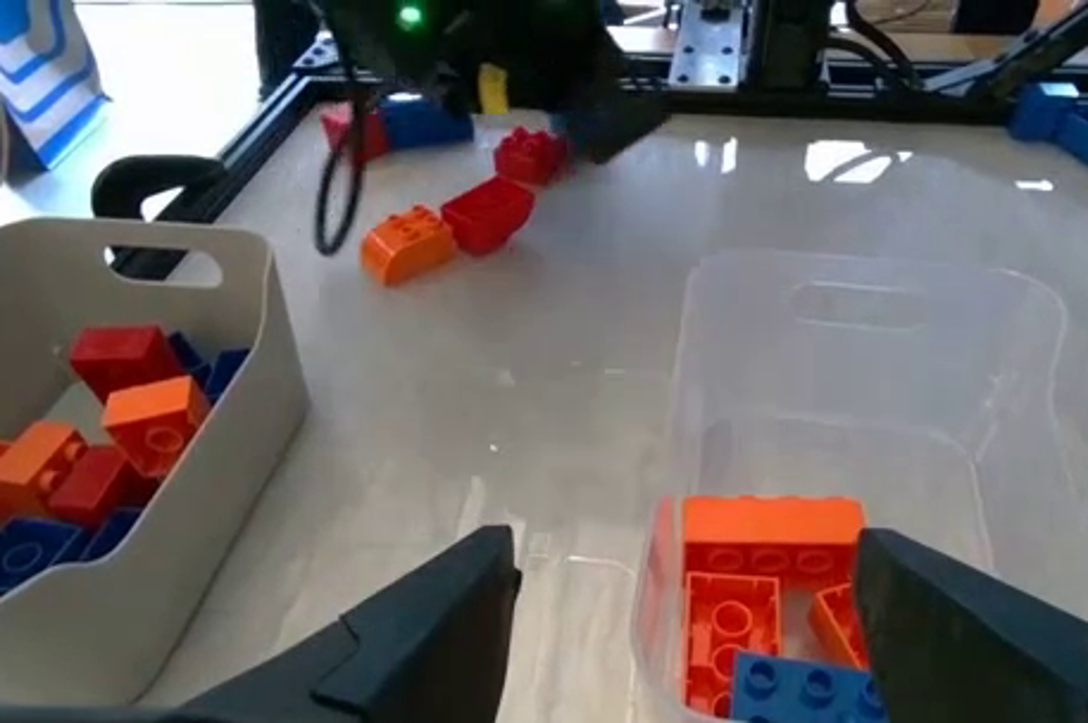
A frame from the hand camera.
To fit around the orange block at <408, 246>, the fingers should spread 37 mm.
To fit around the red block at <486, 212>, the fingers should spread 52 mm.
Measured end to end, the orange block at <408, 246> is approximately 53 mm.
